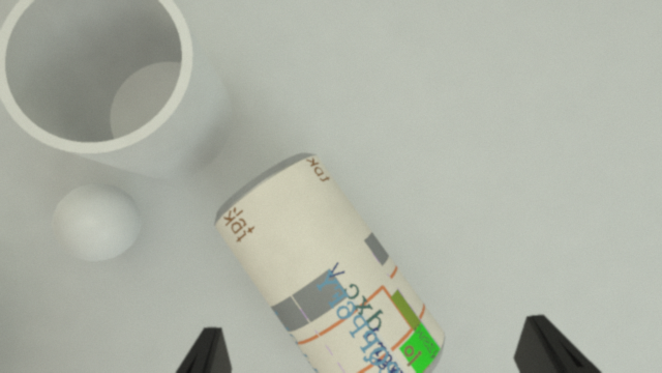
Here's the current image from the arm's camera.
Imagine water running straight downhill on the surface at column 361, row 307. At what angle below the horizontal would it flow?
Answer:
around 10 deg
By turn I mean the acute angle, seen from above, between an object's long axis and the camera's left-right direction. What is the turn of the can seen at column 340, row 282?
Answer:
around 54 deg
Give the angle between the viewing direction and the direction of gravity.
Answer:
around 7 deg
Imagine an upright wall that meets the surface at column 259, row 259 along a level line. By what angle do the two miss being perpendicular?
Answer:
around 40 deg
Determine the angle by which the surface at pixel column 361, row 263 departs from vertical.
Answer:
around 58 deg
